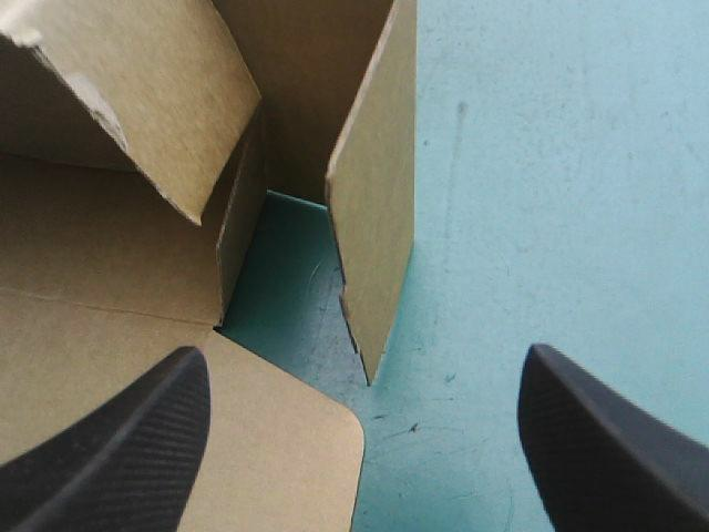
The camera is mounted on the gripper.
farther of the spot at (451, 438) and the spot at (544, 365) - The spot at (451, 438)
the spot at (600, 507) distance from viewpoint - 86 millimetres
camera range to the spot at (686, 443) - 81 millimetres
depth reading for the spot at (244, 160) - 277 millimetres
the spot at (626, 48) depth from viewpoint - 388 millimetres
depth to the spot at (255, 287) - 331 millimetres
